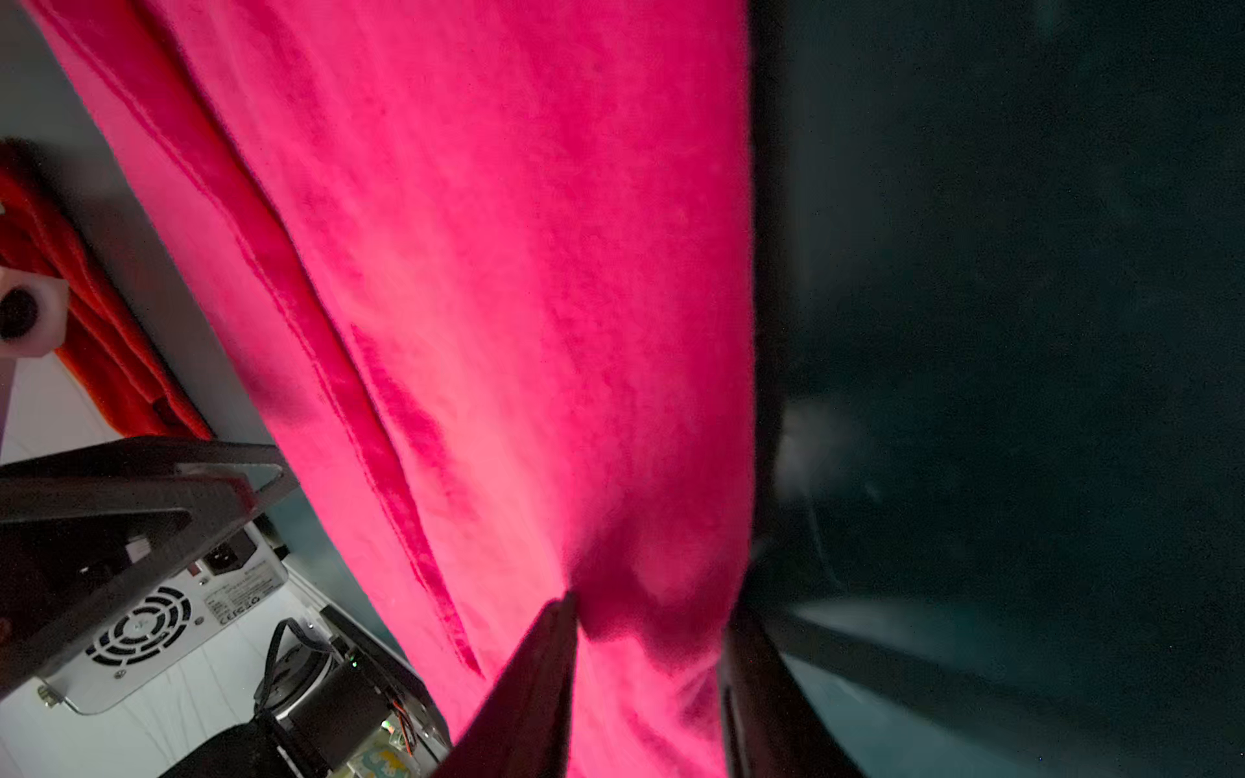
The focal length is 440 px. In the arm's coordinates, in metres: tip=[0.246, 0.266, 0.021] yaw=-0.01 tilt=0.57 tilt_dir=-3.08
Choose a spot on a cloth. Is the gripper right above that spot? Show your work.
Cloth: at (504, 336)
Where the gripper would land: (630, 630)
Offset right in the image ≈ -0.028 m
Offset up in the image ≈ 0.059 m
Image right, in the arm's axes = (cos(yaw), sin(yaw)) = (cos(-0.01), sin(-0.01)) = (1.000, -0.010)
Image up, in the arm's axes = (-sin(yaw), cos(yaw)) = (0.010, 1.000)
Move = offset right · image right + offset up · image up = -0.028 · (1.000, -0.010) + 0.059 · (0.010, 1.000) = (-0.027, 0.059) m
Target = tip + move = (0.246, 0.266) + (-0.027, 0.059) = (0.219, 0.325) m
Length of the move = √((-0.027)² + 0.059²) = 0.065 m
Lined up (within 0.02 m)? 0.065 ≥ 0.02, so no
